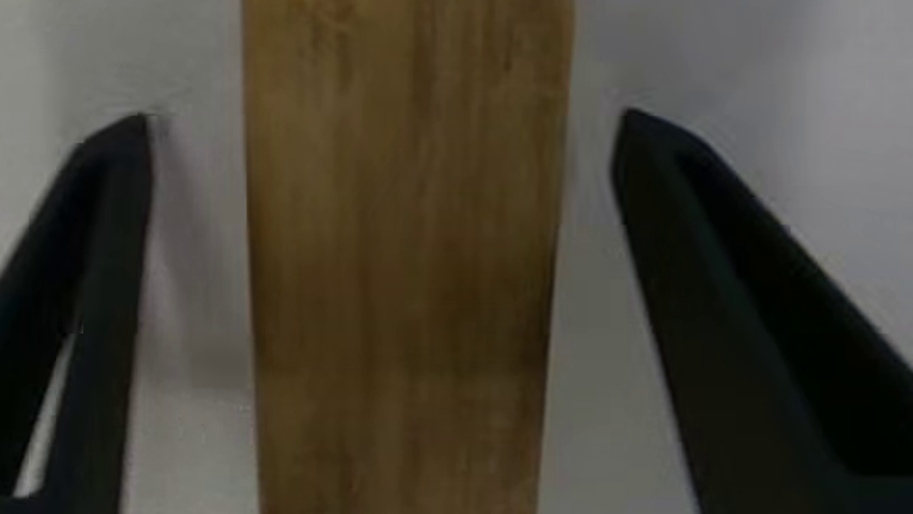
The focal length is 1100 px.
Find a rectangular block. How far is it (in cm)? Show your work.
Location: (403, 24)
Endpoints: (250, 238), (555, 238)
Size in pixels = 555 − 250 = 305 px
True size ≈ 3.1 cm
Distance from the camera = focal length × true size ÷ size in pixels = 1100 × 3.1 ÷ 305 = 11.2 cm
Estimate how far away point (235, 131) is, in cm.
12.3
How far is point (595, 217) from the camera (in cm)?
12.8
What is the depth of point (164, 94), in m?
0.12
